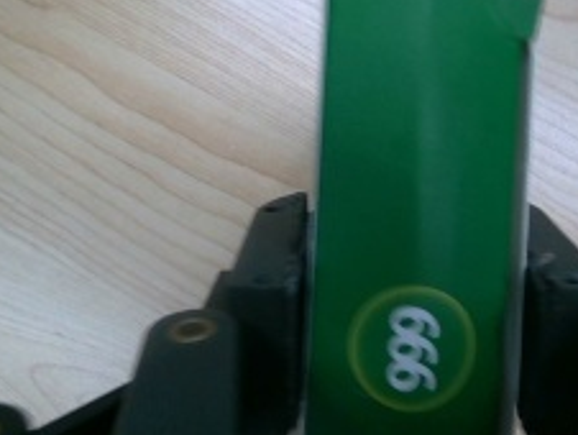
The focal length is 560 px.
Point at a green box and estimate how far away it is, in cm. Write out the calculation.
Pixel: (423, 129)
Edges: (317, 245), (523, 257)
Apparent size = sqrt((523 - 317)^2 + (257 - 245)^2) = 206 px
Actual size: about 3.0 cm
Distance from the camera = focal length * actual size / apparent size = 560 * 3.0 / 206 = 8.2 cm
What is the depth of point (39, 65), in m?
0.208
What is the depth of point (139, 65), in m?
0.208
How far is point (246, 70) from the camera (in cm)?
20.8
